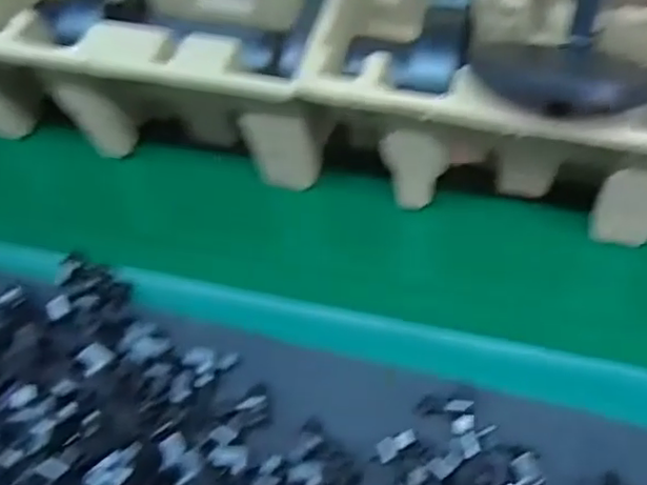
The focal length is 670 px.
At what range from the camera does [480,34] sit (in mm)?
405

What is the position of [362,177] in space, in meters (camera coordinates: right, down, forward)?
(0.028, -0.045, 0.464)

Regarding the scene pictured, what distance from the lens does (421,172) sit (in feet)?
1.36

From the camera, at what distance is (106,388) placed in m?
0.36

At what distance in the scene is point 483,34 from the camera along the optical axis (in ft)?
1.32

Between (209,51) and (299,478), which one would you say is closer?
(299,478)

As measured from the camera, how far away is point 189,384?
1.214 ft

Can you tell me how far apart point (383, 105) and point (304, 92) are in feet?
0.14

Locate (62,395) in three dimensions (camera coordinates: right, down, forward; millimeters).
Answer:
(-129, 77, 343)

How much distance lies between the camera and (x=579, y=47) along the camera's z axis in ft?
1.27

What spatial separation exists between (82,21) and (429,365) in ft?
1.00

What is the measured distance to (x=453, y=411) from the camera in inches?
13.53

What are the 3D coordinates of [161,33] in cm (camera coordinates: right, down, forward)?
(-9.4, -12.3, 40.0)

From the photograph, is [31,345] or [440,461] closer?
[440,461]

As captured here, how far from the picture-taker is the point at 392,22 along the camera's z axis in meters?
0.44

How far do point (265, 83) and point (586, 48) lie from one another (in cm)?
19.0

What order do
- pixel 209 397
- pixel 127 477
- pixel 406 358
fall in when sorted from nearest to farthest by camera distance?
pixel 127 477 → pixel 209 397 → pixel 406 358

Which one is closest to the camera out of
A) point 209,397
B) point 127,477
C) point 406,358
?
point 127,477

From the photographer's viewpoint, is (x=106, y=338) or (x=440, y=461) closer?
(x=440, y=461)

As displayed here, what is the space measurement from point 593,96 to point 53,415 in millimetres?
309

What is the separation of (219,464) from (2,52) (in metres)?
0.27

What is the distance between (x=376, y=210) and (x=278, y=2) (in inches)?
5.94

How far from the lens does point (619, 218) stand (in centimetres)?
38.9
